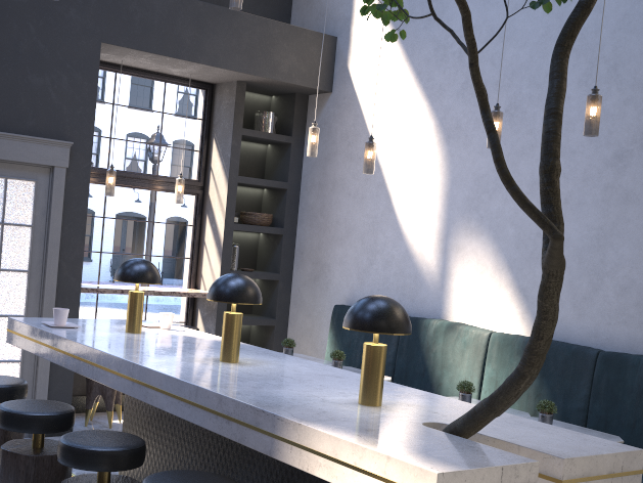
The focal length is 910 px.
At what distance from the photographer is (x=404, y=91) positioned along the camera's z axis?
295 inches

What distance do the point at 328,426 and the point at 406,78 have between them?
497 centimetres

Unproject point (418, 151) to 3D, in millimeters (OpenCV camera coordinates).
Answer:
(774, -714, 7307)

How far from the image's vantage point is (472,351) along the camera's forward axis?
647cm

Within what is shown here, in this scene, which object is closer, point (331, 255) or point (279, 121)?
point (331, 255)

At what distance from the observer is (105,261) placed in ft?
25.5

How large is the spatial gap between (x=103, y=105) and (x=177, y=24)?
1021 millimetres

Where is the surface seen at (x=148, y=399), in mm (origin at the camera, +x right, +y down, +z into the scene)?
(-732, 669, 3801)

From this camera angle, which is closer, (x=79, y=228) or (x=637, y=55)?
(x=637, y=55)

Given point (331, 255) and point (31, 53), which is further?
point (331, 255)

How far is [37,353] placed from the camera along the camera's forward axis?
482cm

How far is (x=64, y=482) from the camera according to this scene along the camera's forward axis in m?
3.78

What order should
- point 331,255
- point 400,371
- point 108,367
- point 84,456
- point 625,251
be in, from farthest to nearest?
point 331,255
point 400,371
point 625,251
point 108,367
point 84,456

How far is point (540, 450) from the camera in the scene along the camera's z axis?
2899 millimetres

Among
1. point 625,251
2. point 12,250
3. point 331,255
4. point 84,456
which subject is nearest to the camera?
point 84,456

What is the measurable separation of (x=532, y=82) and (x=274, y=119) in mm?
2744

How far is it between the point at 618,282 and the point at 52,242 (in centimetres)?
397

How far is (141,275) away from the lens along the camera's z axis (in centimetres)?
491

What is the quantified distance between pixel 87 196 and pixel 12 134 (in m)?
0.74

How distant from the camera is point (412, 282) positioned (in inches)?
286

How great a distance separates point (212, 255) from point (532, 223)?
120 inches

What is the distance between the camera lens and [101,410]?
779 centimetres

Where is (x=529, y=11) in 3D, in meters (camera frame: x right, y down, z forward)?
(1.47, -1.62, 6.53)
